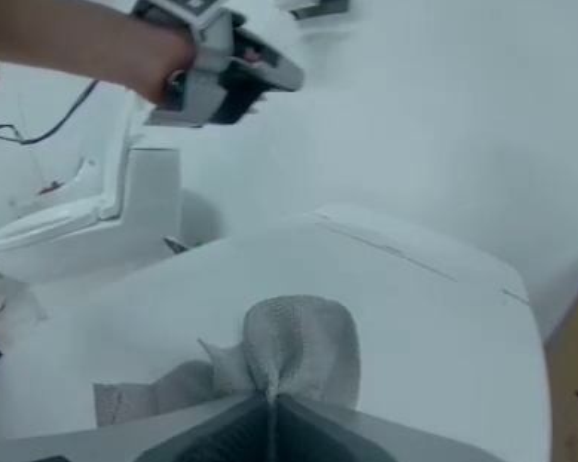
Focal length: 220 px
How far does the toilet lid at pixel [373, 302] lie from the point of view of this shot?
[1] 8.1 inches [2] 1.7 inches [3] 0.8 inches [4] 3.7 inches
1

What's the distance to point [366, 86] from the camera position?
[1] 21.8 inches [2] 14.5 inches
1

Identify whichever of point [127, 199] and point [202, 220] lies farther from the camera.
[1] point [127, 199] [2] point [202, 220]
2

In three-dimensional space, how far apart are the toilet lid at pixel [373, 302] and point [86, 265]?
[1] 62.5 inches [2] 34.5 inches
2

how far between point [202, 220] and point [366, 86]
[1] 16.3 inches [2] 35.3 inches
2

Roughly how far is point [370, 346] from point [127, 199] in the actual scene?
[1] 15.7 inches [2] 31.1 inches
2

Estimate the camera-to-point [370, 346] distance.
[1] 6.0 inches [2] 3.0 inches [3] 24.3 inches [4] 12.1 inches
1

